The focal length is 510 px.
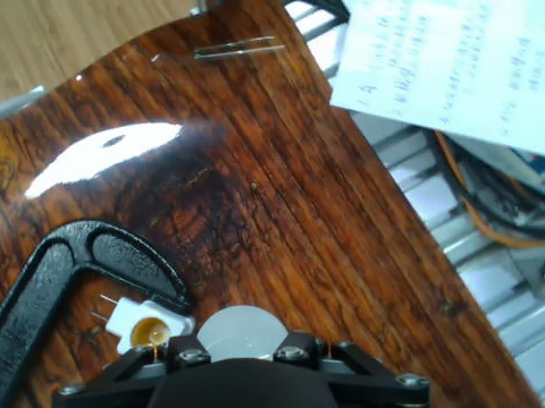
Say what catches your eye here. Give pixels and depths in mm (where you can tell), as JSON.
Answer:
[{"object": "light bulb", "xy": [242, 329]}, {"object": "printed paper sheet", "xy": [476, 68], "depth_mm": 380}, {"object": "small white socket", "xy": [149, 325], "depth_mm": 384}, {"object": "black clamp", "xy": [56, 297], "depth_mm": 405}]

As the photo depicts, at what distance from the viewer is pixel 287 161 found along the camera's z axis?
1.465ft

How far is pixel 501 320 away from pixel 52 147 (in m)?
0.404

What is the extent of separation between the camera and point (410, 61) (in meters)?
0.378

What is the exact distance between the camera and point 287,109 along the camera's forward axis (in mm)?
454

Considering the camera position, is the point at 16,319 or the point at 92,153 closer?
the point at 16,319

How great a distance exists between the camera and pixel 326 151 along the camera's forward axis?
0.449 m

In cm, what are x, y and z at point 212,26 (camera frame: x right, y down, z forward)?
(-4.8, -14.4, 41.3)

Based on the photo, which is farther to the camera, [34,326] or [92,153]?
[92,153]

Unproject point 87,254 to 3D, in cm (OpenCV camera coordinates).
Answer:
(-14.9, 4.1, 41.0)

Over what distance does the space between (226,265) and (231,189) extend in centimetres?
6.5

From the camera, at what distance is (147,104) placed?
1.467 feet

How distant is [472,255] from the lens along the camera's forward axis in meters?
0.442

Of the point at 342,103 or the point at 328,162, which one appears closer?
the point at 342,103

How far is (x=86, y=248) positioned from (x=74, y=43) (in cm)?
110.7

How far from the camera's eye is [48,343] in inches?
16.17

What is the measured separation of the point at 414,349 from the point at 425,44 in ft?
0.786

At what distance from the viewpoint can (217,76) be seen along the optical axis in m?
0.449
